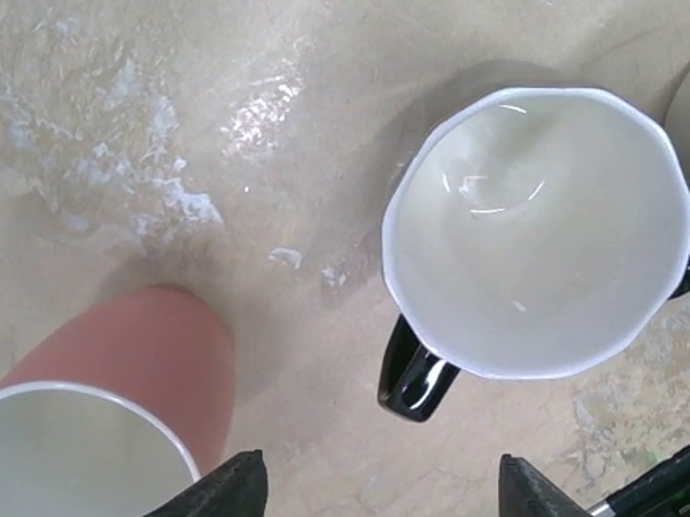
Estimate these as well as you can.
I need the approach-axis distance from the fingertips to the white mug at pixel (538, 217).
roughly 14.3 cm
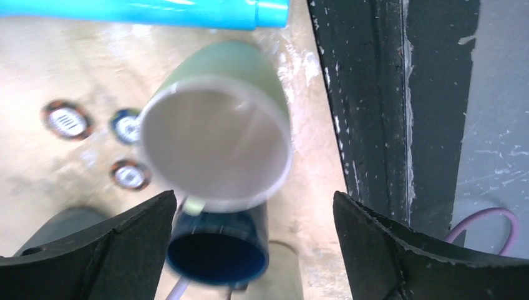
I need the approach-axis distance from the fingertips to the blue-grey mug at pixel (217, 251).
roughly 2.3 cm
